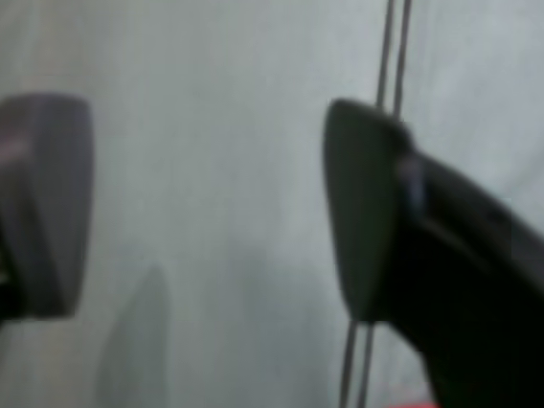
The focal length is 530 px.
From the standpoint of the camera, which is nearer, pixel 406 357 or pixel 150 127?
pixel 150 127

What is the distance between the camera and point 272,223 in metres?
0.202

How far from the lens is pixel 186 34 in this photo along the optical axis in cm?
18.2

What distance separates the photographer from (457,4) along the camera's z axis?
0.723 feet

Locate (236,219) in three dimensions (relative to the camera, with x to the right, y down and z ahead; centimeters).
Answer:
(-1.4, 0.6, 19.6)

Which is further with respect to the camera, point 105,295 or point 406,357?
point 406,357

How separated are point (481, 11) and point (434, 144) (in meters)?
0.059

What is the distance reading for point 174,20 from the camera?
0.590 ft

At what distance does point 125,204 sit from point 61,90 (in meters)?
0.045

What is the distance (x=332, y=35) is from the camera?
20.2cm

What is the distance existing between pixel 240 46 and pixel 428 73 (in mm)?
80

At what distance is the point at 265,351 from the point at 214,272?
0.038 meters

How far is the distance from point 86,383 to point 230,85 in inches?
4.66

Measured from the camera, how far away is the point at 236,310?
0.657 feet

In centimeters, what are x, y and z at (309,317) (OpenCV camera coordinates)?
(1.4, 4.4, 21.2)

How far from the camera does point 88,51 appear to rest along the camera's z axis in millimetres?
170

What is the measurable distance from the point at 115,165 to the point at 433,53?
0.135 m

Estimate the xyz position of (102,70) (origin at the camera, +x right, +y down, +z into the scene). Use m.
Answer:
(-0.059, -0.046, 0.173)

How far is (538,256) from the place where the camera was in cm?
7.0

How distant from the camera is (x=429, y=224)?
0.079m

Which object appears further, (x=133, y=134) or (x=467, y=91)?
(x=467, y=91)
